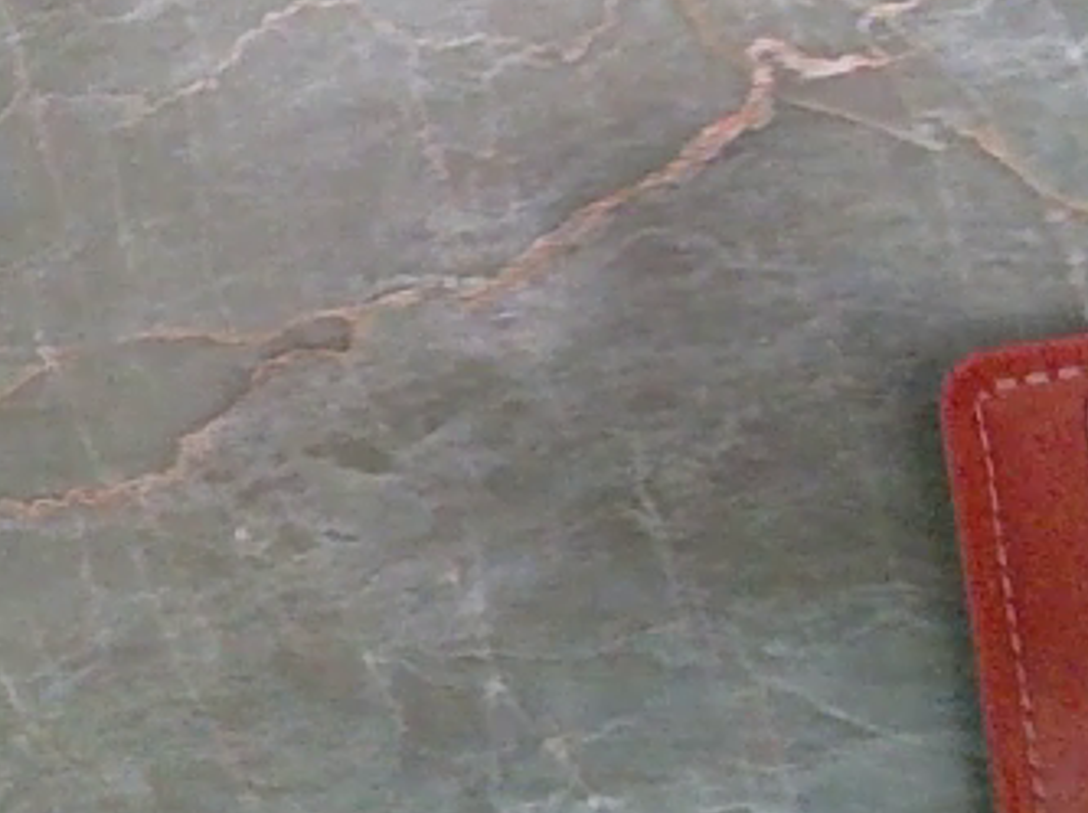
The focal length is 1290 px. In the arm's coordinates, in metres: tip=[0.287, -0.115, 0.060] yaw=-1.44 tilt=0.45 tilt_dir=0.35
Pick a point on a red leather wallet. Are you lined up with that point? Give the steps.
Red leather wallet: at (1017, 406)
Where the gripper would land: (536, 546)
Gap right in the picture ≈ 0.051 m
Gap up in the picture ≈ 0.017 m
Picture right, in the arm's axes = (cos(yaw), sin(yaw)) = (cos(-1.44), sin(-1.44)) = (0.130, -0.991)
Picture up, in the arm's axes = (-sin(yaw), cos(yaw)) = (0.991, 0.130)
Move = gap right · picture right + gap up · picture up = 0.051 · (0.130, -0.991) + 0.017 · (0.991, 0.130) = (0.023, -0.048) m
New position = tip + move = (0.287, -0.115) + (0.023, -0.048) = (0.310, -0.163) m
Length of the move = √(0.023² + (-0.048)²) = 0.053 m
Lined up (within 0.02 m)? 0.053 ≥ 0.02, so no
